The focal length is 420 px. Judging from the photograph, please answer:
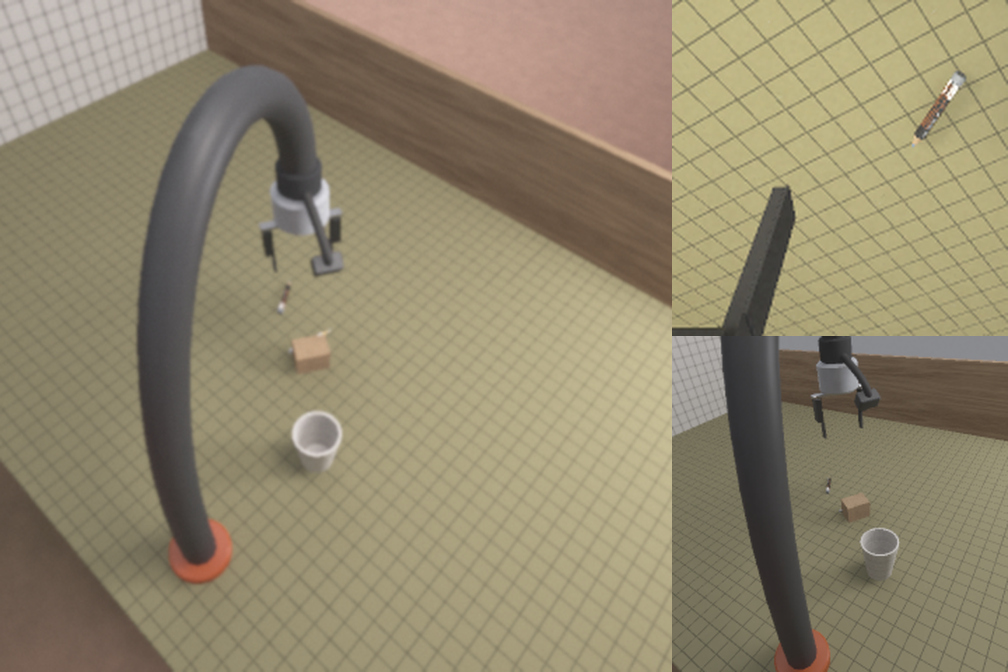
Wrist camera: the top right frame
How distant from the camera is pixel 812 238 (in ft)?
1.61

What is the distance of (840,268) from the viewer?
52.1cm

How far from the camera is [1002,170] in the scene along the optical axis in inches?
15.35

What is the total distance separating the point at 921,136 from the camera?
364mm

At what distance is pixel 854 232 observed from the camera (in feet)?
1.56

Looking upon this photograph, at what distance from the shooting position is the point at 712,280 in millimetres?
565
